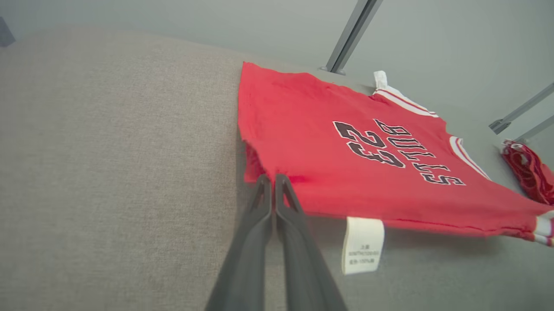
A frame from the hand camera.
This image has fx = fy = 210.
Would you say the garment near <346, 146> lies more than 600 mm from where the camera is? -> No
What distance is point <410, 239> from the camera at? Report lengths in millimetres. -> Approximately 256 mm
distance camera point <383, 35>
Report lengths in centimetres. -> Approximately 67.7 cm
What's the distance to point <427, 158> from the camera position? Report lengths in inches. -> Approximately 12.3 in
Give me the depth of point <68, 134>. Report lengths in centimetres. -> Approximately 20.5 cm
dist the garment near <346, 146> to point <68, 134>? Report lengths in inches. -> Approximately 12.0 in
